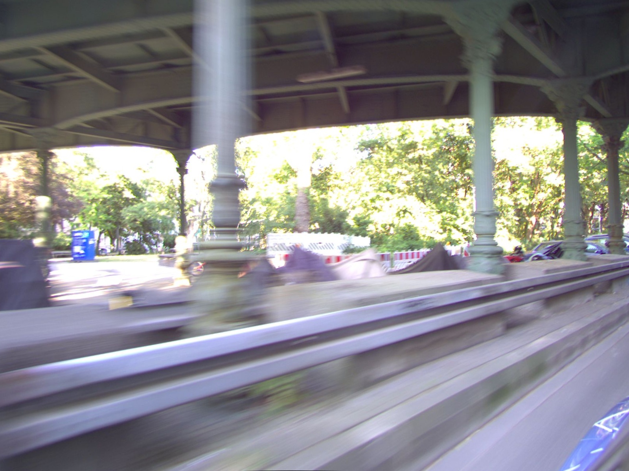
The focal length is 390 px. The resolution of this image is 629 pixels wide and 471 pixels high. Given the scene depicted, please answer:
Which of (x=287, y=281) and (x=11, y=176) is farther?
(x=11, y=176)

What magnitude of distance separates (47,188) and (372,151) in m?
23.3

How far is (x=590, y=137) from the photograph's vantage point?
67.0 ft

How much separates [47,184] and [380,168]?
2094 cm

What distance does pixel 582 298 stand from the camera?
6951 mm

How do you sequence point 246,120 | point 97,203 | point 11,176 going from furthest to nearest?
point 97,203 > point 11,176 > point 246,120

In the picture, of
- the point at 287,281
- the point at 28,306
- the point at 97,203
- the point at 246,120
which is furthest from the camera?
the point at 97,203

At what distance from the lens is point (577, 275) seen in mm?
6369

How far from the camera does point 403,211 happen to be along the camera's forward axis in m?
24.3

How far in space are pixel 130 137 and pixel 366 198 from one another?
15601 mm

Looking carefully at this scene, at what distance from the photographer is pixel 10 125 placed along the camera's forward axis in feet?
36.0

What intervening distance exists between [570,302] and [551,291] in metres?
1.19

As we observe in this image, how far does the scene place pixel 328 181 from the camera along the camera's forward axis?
4237 centimetres

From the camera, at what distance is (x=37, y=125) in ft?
35.3

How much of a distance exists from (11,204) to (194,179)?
2515 centimetres

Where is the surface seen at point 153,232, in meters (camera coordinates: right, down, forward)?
(-23.71, -0.46, 56.38)

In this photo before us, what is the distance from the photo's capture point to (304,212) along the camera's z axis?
65.0 ft

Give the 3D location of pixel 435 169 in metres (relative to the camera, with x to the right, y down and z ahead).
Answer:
(8.78, -4.62, 28.89)

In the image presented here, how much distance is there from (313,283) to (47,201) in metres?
9.31

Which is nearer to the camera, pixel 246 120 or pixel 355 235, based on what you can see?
pixel 246 120

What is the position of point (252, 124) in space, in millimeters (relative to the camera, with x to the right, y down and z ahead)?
(-433, -745, 2685)

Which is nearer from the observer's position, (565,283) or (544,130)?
(565,283)

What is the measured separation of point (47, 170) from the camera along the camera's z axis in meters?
10.9
